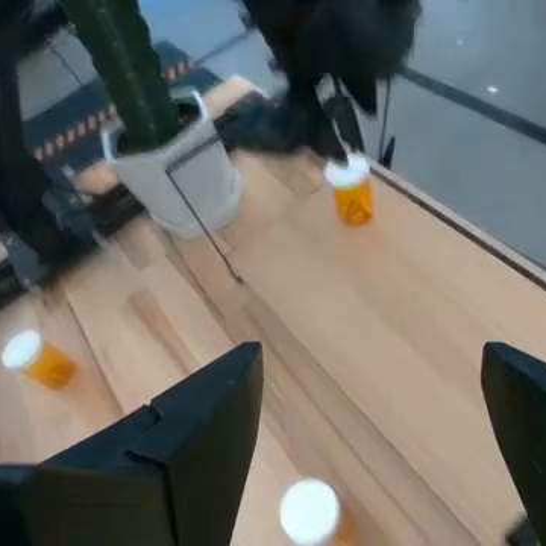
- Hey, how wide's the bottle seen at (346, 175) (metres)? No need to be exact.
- 0.04 m
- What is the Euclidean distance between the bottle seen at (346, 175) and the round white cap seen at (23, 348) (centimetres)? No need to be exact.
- 39 cm
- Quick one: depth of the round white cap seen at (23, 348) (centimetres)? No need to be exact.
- 53 cm
